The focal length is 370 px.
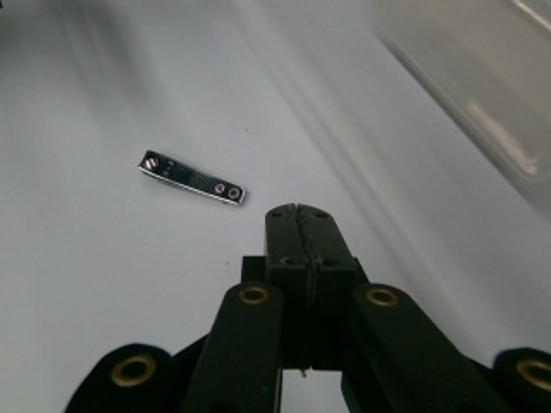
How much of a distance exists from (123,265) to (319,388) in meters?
0.110

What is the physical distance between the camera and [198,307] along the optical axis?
0.560 ft

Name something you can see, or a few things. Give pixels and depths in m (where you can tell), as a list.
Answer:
- nail clipper (190, 178): 0.188 m
- clear drawer (531, 95)

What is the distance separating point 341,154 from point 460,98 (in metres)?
0.064

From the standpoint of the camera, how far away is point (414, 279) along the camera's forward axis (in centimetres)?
16.0

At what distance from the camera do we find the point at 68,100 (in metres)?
0.236

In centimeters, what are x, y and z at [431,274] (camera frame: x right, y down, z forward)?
(6.5, 2.9, 15.9)

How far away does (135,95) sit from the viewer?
227 millimetres

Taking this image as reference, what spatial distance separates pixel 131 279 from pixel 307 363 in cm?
13.0

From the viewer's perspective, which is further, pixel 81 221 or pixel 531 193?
pixel 81 221

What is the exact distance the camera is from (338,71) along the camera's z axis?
0.207m

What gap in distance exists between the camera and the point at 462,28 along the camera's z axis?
0.669 ft

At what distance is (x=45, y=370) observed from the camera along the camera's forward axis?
17.1cm

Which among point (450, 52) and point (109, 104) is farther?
point (109, 104)

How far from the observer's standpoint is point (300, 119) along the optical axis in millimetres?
199

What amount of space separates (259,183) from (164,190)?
0.170 ft

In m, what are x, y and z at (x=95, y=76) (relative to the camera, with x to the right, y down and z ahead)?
(-0.119, -0.086, 0.240)

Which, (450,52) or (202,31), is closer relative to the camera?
(450,52)
